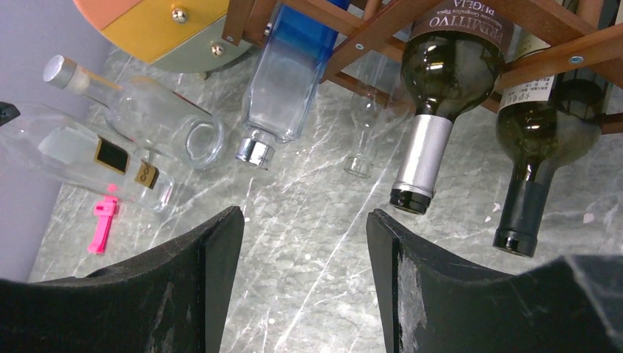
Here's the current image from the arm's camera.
Input: how far do the fingers have to go forward to get to the olive-green wine bottle at pixel (548,129)
Use millimetres. Reply in plain English.
Output: Depth-wise, along the approach, the olive-green wine bottle at pixel (548,129) lies in front of the fingers by 105 millimetres.
Input: Can you see if the dark bottle at pixel (459,42) is left of the fingertips? Reply YES or NO.
Output: NO
Input: Is the olive-green wine bottle at pixel (548,129) left or right of the robot hand? Reply in plain English.
Output: Compared with the jaws, the olive-green wine bottle at pixel (548,129) is off to the right.
Input: How much do the fingers need to go left or right to get in line with the wine rack at pixel (585,47), in millimetres? Reply in plain English.
Output: Measured left/right from the fingertips, the wine rack at pixel (585,47) sits 170 millimetres right.
Input: How far ahead of the fingertips is the wine rack at pixel (585,47), measured along the gripper's pointing direction, in millimetres? Reply in plain English.
Output: Along the gripper's pointing direction, the wine rack at pixel (585,47) lies ahead of the fingertips by 104 millimetres.
Input: What's the z-distance of the dark bottle at pixel (459,42) from the camera, in millimetres? Reply in plain English.
Output: The camera is separated from the dark bottle at pixel (459,42) by 213 millimetres.
